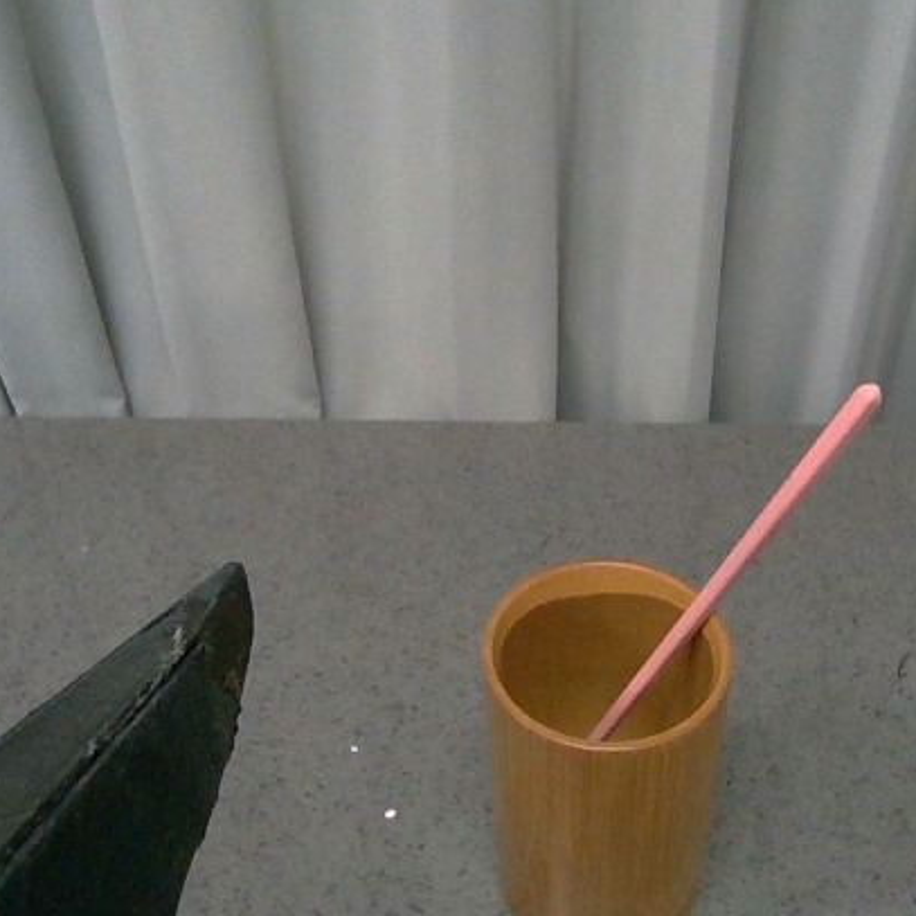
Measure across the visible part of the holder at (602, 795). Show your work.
Actual size ≈ 7.3 cm
Edge pixels: (491, 738), (719, 738)
Size in pixels = 719 - 491 = 228 px
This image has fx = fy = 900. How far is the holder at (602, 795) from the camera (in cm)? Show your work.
Depth = focal length · actual size / size in pixels = 900 · 7.3 / 228 = 28.8 cm
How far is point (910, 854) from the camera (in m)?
0.36
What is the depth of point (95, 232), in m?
0.59
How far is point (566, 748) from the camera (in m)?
0.27
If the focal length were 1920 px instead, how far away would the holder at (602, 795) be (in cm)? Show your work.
Depth = focal length · actual size / size in pixels = 1920 · 7.3 / 228 = 61.5 cm
